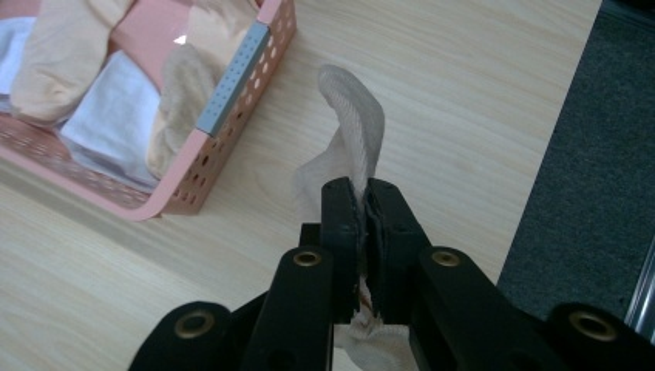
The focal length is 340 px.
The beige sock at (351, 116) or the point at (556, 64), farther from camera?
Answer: point at (556, 64)
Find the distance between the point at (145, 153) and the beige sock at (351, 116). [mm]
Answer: 215
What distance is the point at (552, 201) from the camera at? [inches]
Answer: 35.9
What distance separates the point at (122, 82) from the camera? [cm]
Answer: 28.0
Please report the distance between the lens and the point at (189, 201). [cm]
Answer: 24.9
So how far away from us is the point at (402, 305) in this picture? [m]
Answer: 0.079
